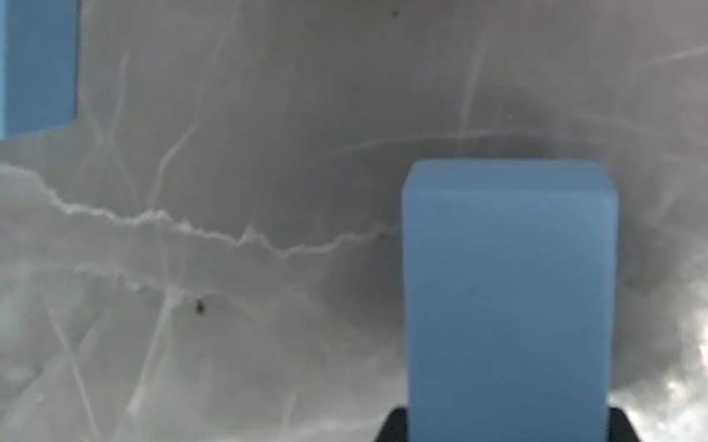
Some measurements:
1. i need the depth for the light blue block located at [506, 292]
2.9 inches
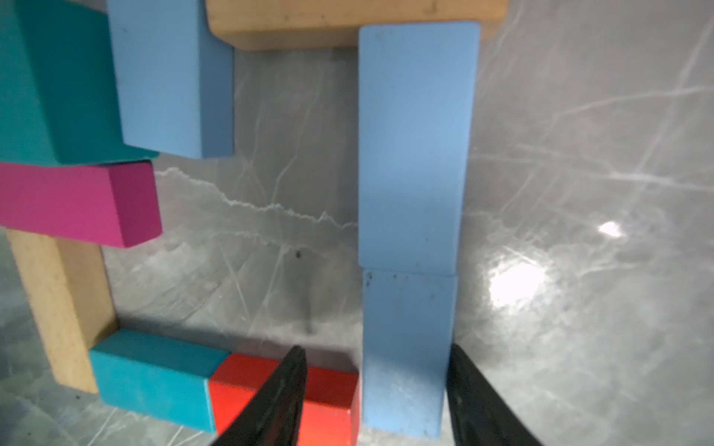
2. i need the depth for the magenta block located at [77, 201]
3.4 inches
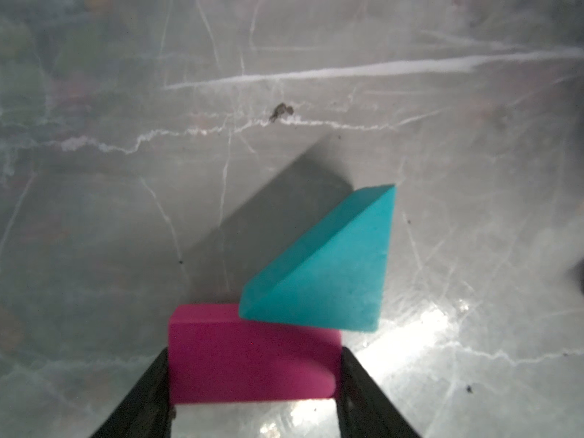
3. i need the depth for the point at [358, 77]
3.9 inches
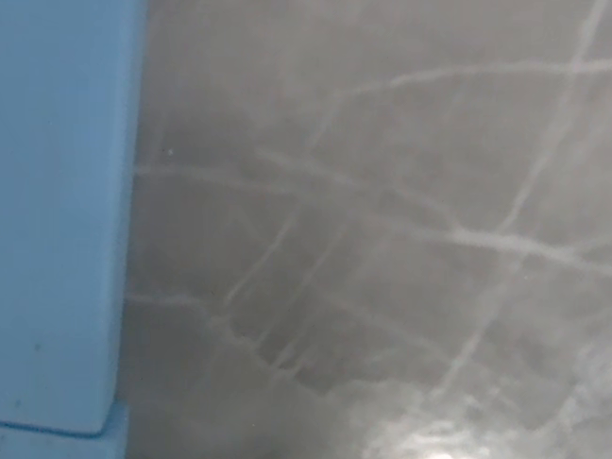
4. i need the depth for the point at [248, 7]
3.4 inches
